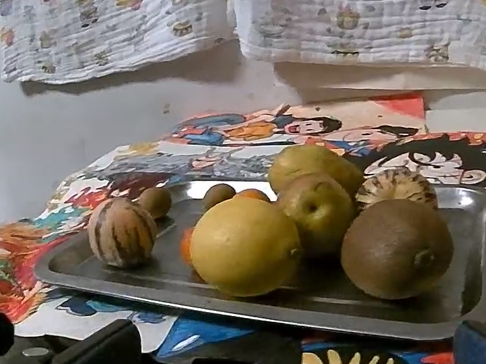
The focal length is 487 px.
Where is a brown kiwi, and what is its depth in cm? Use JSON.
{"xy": [396, 249], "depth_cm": 23.5}
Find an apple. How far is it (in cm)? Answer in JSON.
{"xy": [315, 205], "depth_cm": 28.3}
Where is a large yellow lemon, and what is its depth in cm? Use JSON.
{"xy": [245, 247], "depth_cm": 25.2}
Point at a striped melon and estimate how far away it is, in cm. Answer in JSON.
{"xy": [120, 231], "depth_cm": 31.3}
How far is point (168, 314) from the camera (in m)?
0.260
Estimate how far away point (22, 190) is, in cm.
94.6
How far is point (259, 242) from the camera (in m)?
0.252
